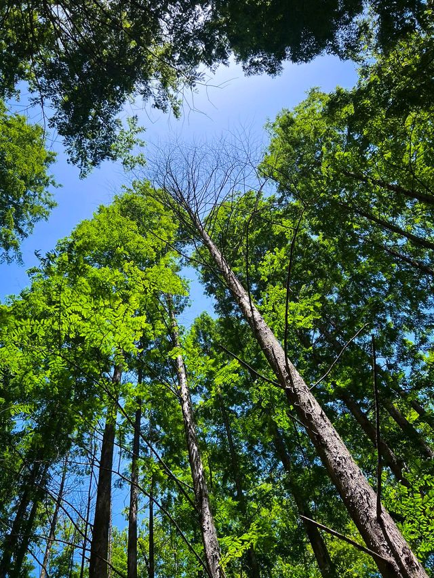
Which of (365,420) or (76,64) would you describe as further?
(365,420)

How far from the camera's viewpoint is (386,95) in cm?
624

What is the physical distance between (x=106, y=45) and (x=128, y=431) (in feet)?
19.7

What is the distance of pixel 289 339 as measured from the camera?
7820mm

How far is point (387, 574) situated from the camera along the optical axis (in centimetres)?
163

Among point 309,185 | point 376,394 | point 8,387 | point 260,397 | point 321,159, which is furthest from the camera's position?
point 321,159

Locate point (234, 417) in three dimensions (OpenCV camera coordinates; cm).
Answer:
(52, 371, 862)

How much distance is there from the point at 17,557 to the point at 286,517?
4992 millimetres

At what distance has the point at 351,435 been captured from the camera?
7.02 meters

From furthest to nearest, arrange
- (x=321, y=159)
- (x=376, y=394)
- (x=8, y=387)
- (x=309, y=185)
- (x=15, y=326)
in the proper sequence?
(x=321, y=159), (x=309, y=185), (x=8, y=387), (x=15, y=326), (x=376, y=394)

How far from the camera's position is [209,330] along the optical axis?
10.6 meters

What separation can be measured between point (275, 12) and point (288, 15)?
233mm

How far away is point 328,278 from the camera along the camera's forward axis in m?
8.43

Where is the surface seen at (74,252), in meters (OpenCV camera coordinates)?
(-3.84, -0.99, 8.02)

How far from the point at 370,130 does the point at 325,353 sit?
5.71 metres

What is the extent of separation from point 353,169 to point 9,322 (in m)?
9.08

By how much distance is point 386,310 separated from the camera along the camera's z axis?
752cm

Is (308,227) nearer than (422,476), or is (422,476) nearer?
(422,476)

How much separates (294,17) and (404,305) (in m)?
6.55

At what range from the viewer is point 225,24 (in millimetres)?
5430

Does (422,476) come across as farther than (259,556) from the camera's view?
No

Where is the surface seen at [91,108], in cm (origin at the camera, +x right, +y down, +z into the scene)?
(-224, -321, 530)

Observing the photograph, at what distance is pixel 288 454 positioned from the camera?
315 inches
